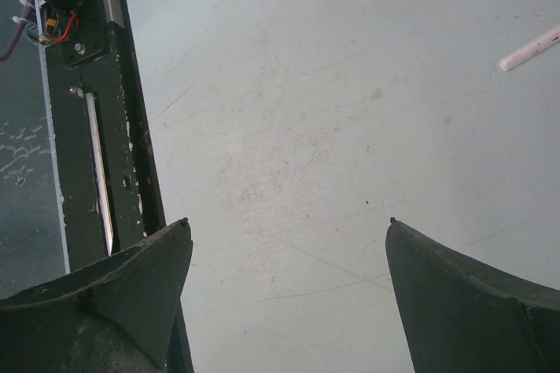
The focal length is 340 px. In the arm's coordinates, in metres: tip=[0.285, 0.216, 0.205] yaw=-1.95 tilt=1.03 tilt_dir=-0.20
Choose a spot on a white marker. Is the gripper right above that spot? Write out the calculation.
White marker: pixel (532, 47)
Spot straight below the gripper: (344, 227)
Offset right in the image ≈ 0.172 m
Offset up in the image ≈ 0.160 m
Image right, in the arm's axes = (cos(yaw), sin(yaw)) = (cos(-1.95), sin(-1.95)) = (-0.370, -0.929)
Image up, in the arm's axes = (-sin(yaw), cos(yaw)) = (0.929, -0.370)
Move = offset right · image right + offset up · image up = 0.172 · (-0.370, -0.929) + 0.160 · (0.929, -0.370) = (0.085, -0.219) m
New position = tip + move = (0.285, 0.216) + (0.085, -0.219) = (0.370, -0.003) m
Length of the move = √(0.085² + (-0.219)²) = 0.235 m
Lined up (within 0.02 m)? 0.235 ≥ 0.02, so no
